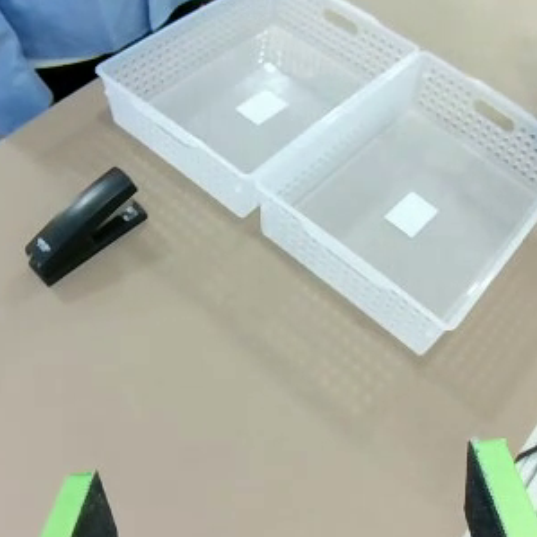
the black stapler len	4.6 in.
